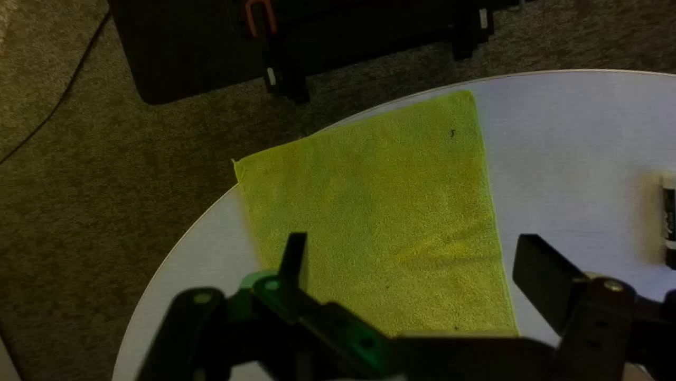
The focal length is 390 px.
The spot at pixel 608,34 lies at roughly 1083 millimeters from the camera.
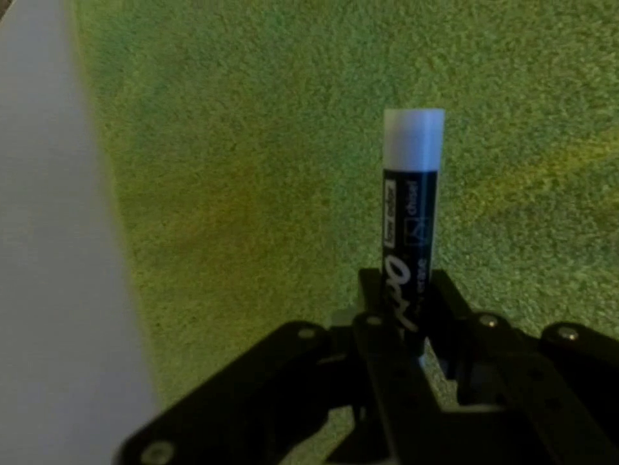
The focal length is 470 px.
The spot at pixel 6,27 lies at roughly 267 millimeters from the camera.
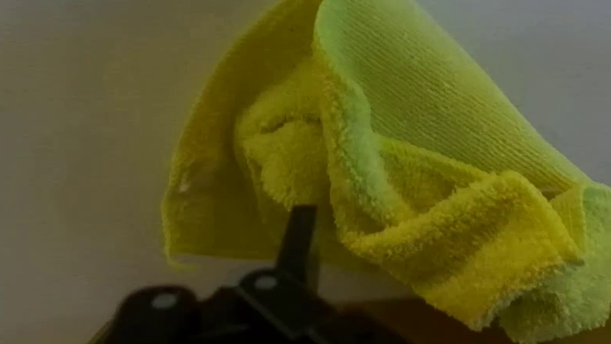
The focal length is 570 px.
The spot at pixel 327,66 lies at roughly 218 millimeters from the camera.
